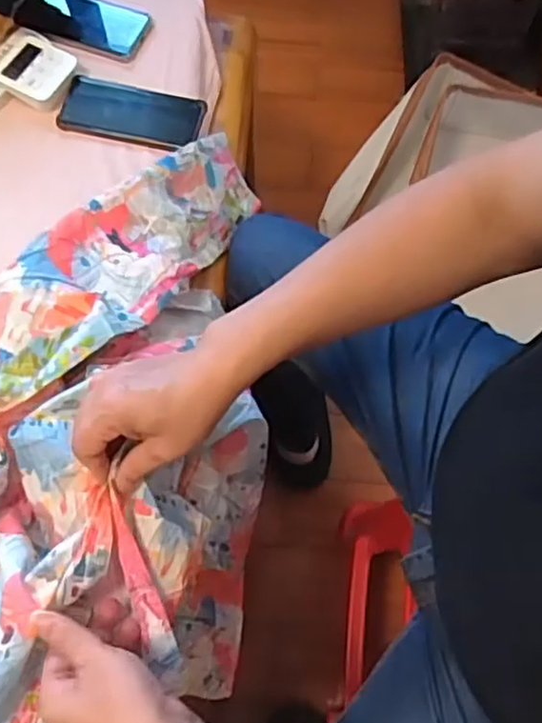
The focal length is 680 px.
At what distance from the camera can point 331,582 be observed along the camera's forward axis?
1134mm

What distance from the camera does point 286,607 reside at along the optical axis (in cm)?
112.5

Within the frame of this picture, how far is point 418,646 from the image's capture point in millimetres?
577

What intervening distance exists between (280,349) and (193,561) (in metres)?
0.20

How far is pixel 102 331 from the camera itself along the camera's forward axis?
612mm

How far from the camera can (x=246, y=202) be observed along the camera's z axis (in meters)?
0.83

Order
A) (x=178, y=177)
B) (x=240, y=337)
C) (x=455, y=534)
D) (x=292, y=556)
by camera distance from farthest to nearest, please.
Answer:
1. (x=292, y=556)
2. (x=178, y=177)
3. (x=240, y=337)
4. (x=455, y=534)

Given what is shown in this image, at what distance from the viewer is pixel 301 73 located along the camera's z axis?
1.46 meters

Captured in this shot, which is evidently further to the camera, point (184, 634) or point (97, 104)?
point (97, 104)

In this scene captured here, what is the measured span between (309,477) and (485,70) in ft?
2.73

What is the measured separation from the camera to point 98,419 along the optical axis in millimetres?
492

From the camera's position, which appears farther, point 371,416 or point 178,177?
point 178,177

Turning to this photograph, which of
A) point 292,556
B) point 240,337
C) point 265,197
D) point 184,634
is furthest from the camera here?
point 265,197

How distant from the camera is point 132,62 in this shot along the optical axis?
82.0 centimetres

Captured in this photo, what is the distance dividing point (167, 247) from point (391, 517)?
463mm

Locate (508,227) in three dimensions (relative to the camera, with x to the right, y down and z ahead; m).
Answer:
(0.147, -0.083, 0.419)

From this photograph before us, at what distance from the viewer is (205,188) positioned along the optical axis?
2.552 feet

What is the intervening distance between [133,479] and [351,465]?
695 millimetres

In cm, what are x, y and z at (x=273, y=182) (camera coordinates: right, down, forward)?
(0.7, -37.3, 141.0)

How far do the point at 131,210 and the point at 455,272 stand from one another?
37.5cm

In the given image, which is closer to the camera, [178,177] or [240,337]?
[240,337]

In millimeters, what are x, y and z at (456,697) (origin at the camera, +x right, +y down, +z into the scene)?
(147, 264, 545)

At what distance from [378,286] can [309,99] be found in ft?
3.59
